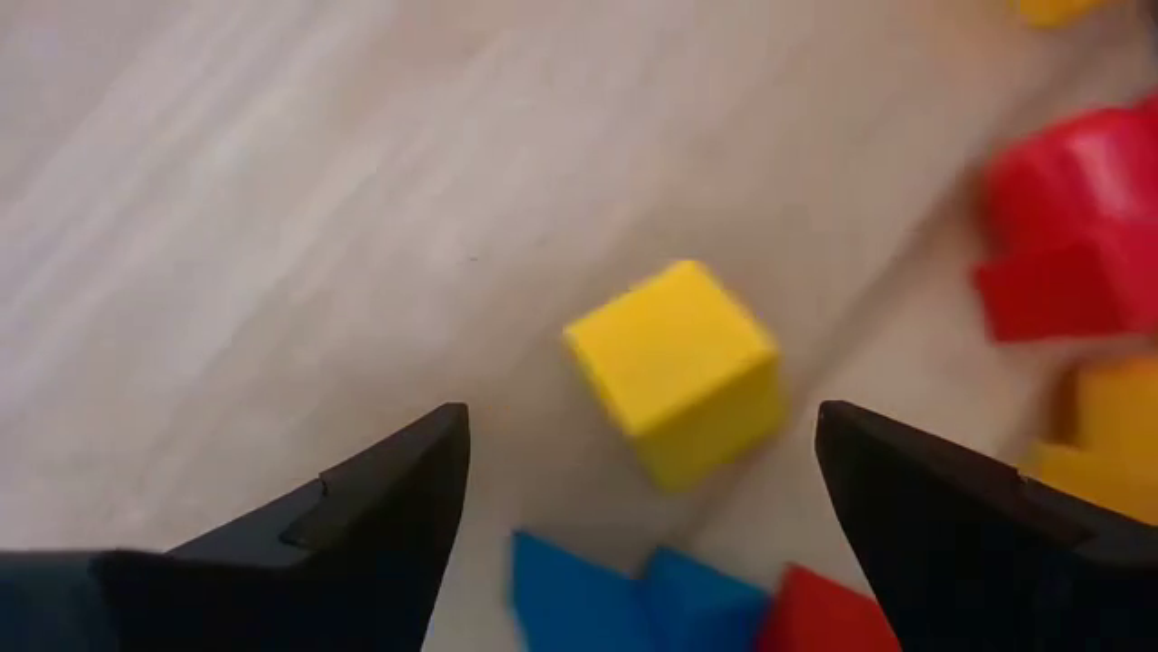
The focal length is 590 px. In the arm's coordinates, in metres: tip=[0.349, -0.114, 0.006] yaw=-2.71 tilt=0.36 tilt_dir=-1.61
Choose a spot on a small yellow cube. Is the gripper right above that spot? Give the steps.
Small yellow cube: pixel (675, 368)
Where the gripper would land: (638, 434)
Gap right in the image ≈ 0.004 m
Gap up in the image ≈ 0.014 m
Image right, in the arm's axes = (cos(yaw), sin(yaw)) = (cos(-2.71), sin(-2.71)) = (-0.908, -0.418)
Image up, in the arm's axes = (-sin(yaw), cos(yaw)) = (0.418, -0.908)
Move = gap right × image right + gap up × image up = 0.004 × (-0.908, -0.418) + 0.014 × (0.418, -0.908) = (0.002, -0.014) m
Target = tip + move = (0.349, -0.114) + (0.002, -0.014) = (0.351, -0.128) m
Distance to move = √(0.002² + (-0.014)²) = 0.014 m
Lined up (within 0.02 m)? 0.014 < 0.02, so yes
